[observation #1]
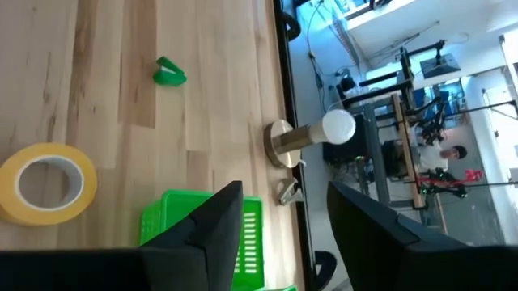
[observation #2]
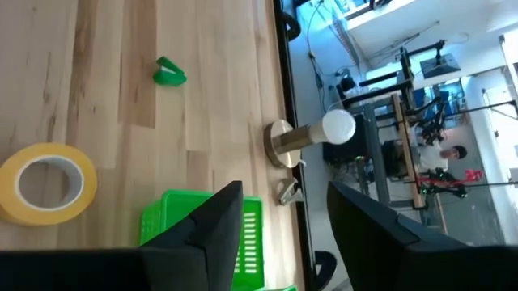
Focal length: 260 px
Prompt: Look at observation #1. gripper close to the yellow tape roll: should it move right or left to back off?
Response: Right

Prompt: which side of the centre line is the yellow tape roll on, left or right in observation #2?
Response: Left

